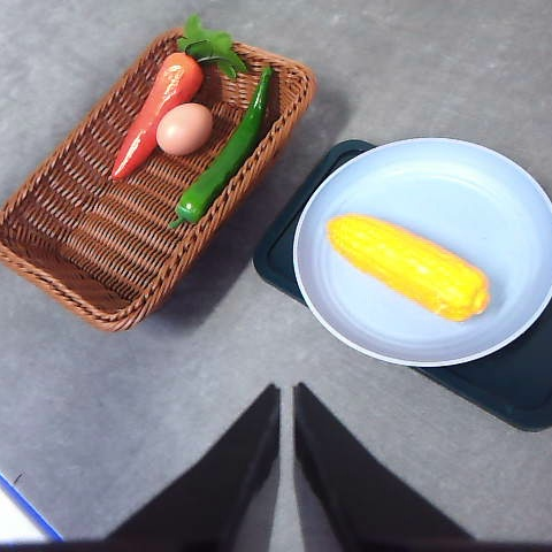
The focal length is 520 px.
Operator: The orange-yellow corn width?
(1) 1.7 inches (2) 1.0 inches
Robot: 1
Operator: Check which of the brown wicker basket and the blue plate is farther from the camera.
(1) the blue plate (2) the brown wicker basket
Robot: 2
Operator: Any idea how wide the pinkish egg is?
(1) 2.0 inches (2) 3.6 inches (3) 6.4 inches (4) 11.3 inches
Robot: 1
